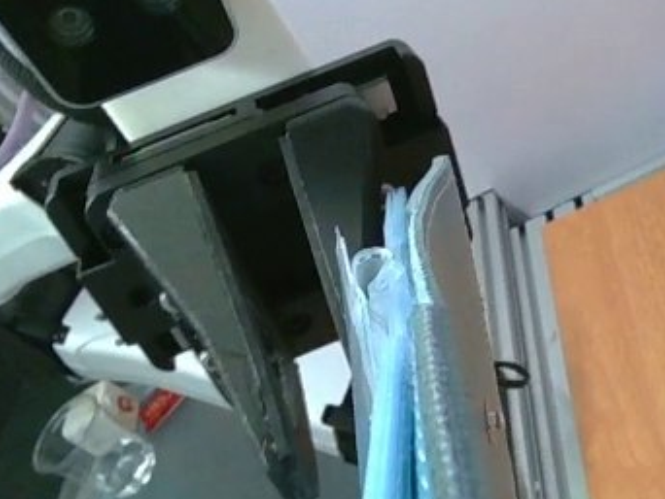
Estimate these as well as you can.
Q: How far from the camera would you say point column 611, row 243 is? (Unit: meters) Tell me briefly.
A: In this image, the depth of point column 611, row 243 is roughly 0.612 m.
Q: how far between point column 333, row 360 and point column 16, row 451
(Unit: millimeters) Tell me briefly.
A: Point column 16, row 451 lies at a distance from point column 333, row 360 of about 2976 mm.
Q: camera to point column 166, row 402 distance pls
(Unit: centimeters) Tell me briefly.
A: The range from the camera to point column 166, row 402 is 87.7 cm.
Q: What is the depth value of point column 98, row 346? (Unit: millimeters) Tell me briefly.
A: In this image, the depth of point column 98, row 346 is roughly 499 mm.
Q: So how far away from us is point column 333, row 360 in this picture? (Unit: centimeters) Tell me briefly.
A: Along the camera's viewing axis, point column 333, row 360 is 47.4 cm out.
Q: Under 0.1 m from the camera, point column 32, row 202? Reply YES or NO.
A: NO
